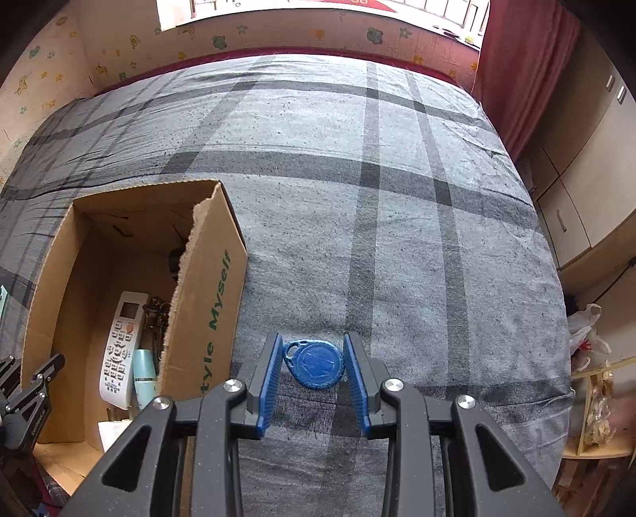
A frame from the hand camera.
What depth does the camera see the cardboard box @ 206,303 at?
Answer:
160 millimetres
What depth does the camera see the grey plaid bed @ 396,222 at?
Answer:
293 millimetres
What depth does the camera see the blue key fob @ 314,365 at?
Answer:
113 millimetres
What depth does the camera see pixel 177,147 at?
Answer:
354 millimetres
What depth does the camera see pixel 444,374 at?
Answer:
215 millimetres
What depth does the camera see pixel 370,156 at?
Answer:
344 millimetres
